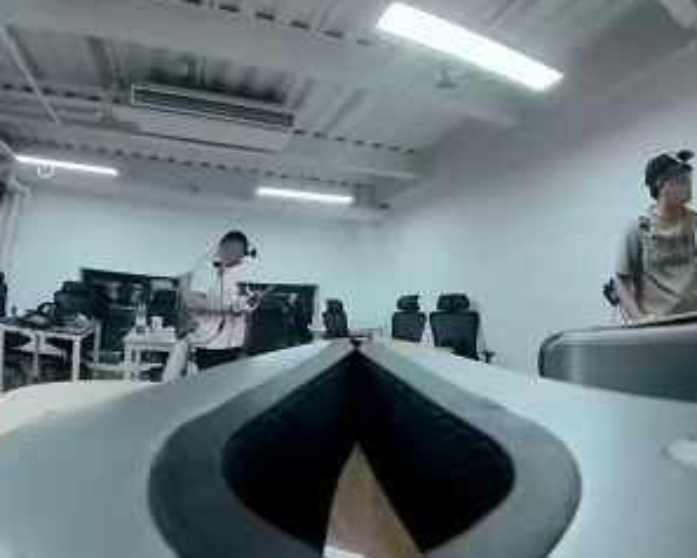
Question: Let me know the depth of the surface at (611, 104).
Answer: Approx. 2131 mm

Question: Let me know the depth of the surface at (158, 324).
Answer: Approx. 3140 mm

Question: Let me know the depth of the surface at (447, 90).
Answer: Approx. 2495 mm

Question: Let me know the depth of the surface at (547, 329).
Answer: Approx. 3006 mm

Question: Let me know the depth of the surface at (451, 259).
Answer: Approx. 4127 mm

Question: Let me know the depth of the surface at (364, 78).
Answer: Approx. 2234 mm

